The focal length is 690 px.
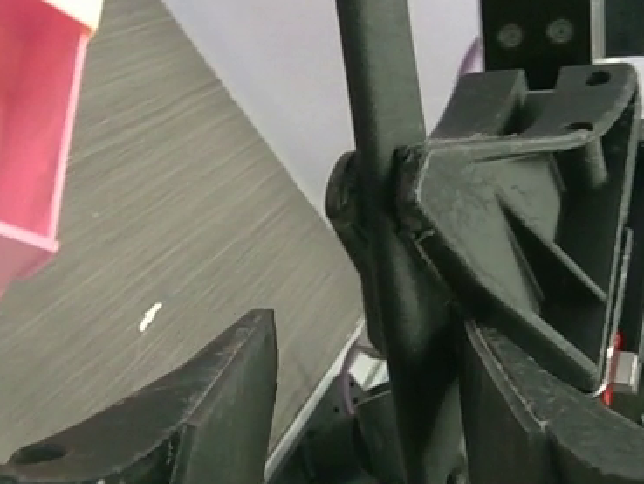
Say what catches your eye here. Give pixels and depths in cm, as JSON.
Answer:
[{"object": "wrench handle", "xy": [381, 70], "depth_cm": 11.6}]

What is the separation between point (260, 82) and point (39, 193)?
0.563m

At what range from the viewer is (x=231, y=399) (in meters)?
0.098

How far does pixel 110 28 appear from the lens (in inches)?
26.61

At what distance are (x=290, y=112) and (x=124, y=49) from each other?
204 mm

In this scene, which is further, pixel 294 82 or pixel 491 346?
pixel 294 82

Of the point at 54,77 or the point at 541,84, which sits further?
the point at 54,77

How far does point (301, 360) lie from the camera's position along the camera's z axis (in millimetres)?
659

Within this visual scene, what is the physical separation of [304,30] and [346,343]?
0.342m

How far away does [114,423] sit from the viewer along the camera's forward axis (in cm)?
8.7

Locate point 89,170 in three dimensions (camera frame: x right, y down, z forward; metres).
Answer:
(-0.190, -0.059, 0.581)

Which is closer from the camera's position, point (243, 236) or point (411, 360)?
point (411, 360)

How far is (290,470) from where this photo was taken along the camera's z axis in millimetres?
573

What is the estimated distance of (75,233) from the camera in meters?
0.543

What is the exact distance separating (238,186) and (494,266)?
583 mm

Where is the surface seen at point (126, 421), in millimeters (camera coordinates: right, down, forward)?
(-24, 23, 87)

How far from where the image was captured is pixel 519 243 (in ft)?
0.504

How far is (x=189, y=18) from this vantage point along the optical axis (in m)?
0.770
